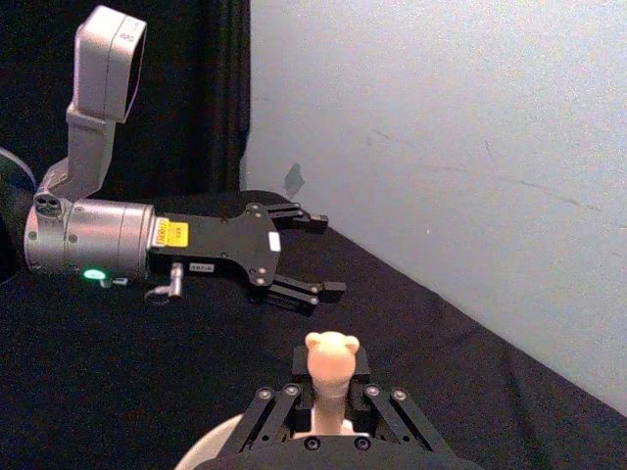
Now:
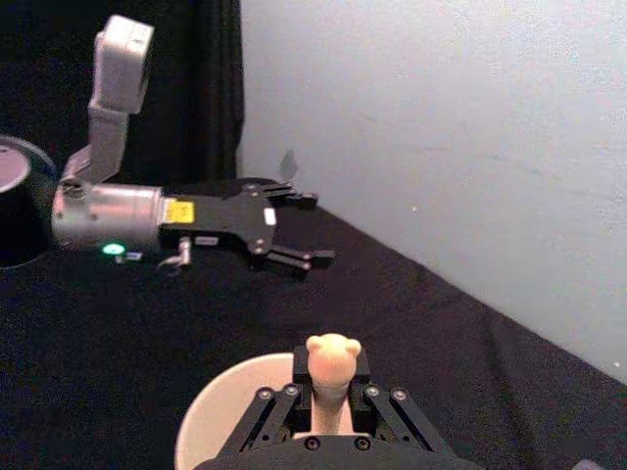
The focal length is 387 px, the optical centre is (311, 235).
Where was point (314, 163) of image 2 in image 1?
[321, 178]
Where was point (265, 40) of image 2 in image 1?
[273, 49]
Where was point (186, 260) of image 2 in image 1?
[177, 291]
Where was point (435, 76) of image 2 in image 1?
[456, 92]
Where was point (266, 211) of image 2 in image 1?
[271, 234]
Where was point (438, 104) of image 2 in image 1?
[458, 121]
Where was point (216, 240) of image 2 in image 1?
[212, 267]
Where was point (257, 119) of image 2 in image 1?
[262, 130]
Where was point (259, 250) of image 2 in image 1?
[260, 281]
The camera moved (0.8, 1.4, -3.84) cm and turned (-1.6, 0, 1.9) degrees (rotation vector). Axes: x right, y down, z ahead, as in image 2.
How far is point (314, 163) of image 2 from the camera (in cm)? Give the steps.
In image 1: (321, 178)
Lens distortion: small
Without the rotation = (321, 178) rotated by (1.6, 0, -1.9) degrees = (319, 167)
Shift in x = 319 - 314 = 5 px, too small to triangulate
Depth by eye ≈ 73.4 cm
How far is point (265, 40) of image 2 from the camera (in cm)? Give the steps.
In image 1: (273, 49)
Lens distortion: small
Without the rotation = (273, 49) rotated by (1.6, 0, -1.9) degrees = (266, 37)
Shift in y = 37 - 40 = -3 px, too small to triangulate
Depth by eye ≈ 78.7 cm
